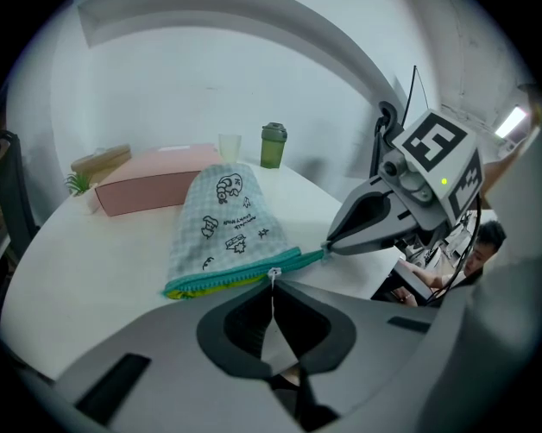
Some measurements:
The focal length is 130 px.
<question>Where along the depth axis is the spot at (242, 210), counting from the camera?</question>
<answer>18.5 centimetres from the camera.</answer>
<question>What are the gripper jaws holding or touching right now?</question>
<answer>The zippered edge of the pouch</answer>
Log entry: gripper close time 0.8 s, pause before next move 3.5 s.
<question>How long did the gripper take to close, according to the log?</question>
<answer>0.8 s</answer>
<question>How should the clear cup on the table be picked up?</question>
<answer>Grip it gently around its sides and keep it upright so it doesn't tip over.</answer>
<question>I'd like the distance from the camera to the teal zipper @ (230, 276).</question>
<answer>Its depth is about 11.9 centimetres.</answer>
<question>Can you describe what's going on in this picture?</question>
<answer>Two robotic grippers are working at a white table, close to a checkered pouch with cartoon drawings on it. Behind it are a pink box, a clear cup, a green lidded cup and a small plant. A person can be seen off to the right, in the background.</answer>
